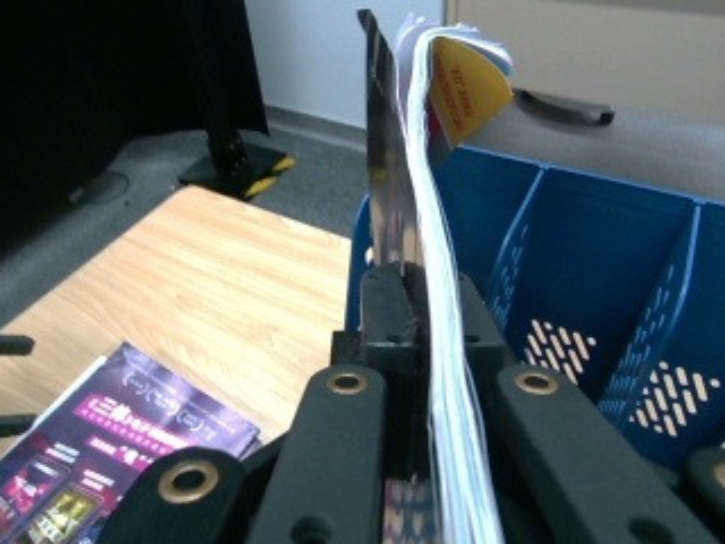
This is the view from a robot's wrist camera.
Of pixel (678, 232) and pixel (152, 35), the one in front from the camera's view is pixel (678, 232).
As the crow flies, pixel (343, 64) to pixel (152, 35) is 0.67 meters.
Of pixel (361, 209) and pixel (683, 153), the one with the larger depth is pixel (683, 153).
